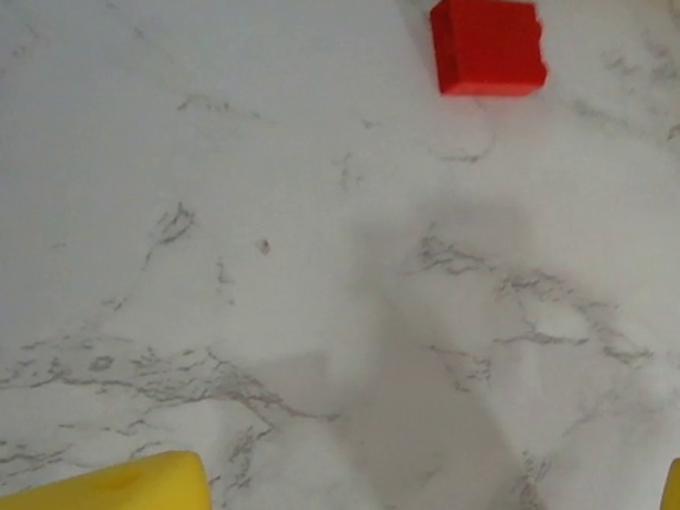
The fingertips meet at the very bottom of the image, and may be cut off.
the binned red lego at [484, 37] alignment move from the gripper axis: 15 mm to the right, 50 mm up
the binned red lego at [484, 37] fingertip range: 170 mm
